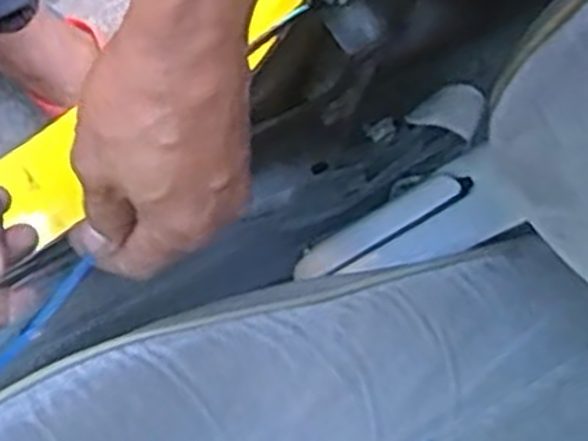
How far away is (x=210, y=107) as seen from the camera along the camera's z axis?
1.176ft

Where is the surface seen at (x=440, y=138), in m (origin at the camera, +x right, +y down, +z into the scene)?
(0.092, -0.052, 0.609)

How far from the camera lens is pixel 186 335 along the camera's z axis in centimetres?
42.1

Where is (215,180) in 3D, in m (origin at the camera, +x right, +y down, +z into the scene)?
(-0.032, -0.016, 0.375)

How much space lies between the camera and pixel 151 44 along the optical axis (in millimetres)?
340

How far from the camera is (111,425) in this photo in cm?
38.8

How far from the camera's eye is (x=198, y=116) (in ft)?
1.17

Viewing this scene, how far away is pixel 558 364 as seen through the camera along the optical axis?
0.51 m

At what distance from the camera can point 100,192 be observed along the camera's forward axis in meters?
0.38

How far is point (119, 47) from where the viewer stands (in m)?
0.35

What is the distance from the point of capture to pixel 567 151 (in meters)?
0.39

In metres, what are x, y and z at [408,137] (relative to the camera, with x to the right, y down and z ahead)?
(0.071, -0.052, 0.599)
